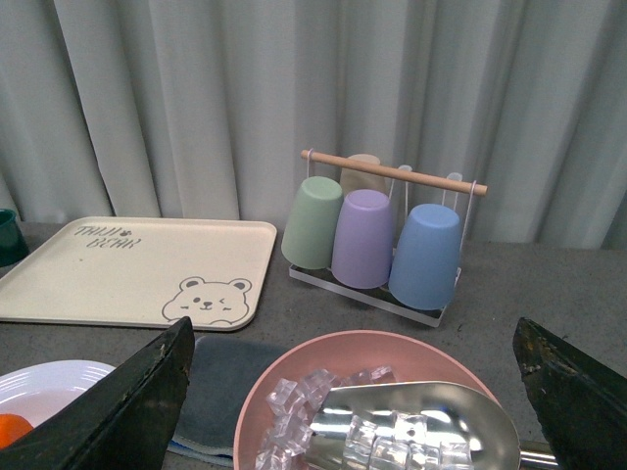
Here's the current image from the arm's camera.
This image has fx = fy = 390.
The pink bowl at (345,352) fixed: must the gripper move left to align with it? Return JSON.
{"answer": false}

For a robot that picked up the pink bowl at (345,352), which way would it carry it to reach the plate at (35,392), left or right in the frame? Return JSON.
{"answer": "left"}

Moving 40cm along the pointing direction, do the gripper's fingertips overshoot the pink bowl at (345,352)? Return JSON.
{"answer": true}

